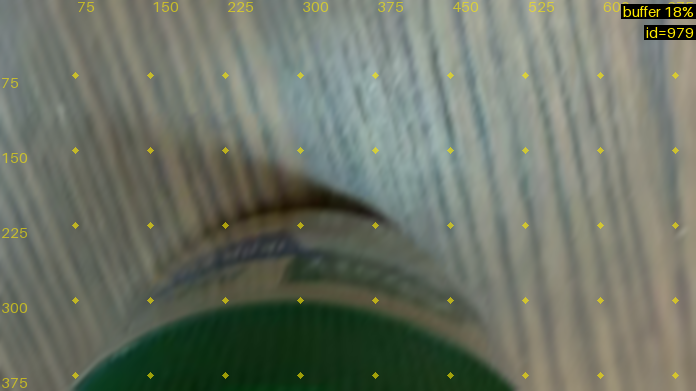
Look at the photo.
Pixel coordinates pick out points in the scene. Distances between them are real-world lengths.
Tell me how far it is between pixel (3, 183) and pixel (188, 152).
Around 3.2 cm.
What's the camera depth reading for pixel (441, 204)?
Around 16.0 cm.
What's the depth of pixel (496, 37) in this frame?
Around 15.5 cm.
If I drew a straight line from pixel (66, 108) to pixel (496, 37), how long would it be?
Around 7.7 cm.
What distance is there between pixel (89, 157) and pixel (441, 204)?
Around 6.4 cm.
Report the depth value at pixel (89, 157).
Around 14.5 cm.
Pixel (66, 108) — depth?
Around 14.2 cm.
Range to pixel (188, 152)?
Around 14.8 cm.
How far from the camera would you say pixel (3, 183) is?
Around 14.3 cm.
